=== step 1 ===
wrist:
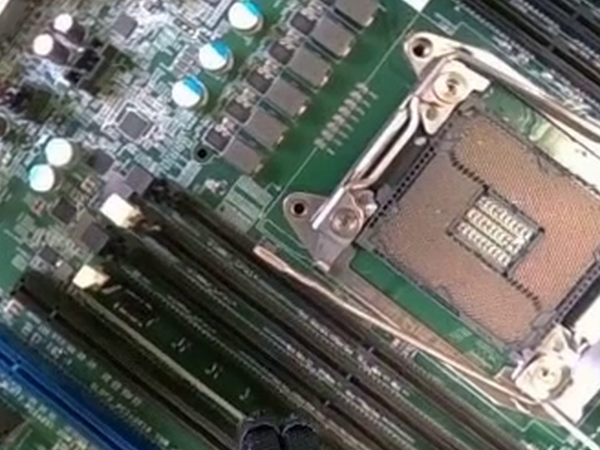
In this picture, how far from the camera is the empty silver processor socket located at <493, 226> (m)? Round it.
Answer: roughly 0.20 m
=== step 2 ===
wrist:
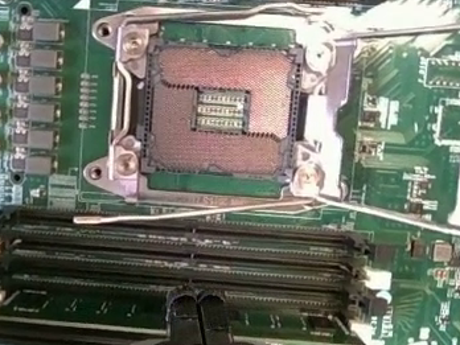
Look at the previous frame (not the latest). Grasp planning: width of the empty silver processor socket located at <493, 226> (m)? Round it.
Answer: roughly 0.06 m
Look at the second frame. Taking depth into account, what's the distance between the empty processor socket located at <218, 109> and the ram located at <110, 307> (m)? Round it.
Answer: roughly 0.09 m
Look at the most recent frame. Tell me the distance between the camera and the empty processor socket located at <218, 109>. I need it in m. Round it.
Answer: roughly 0.20 m
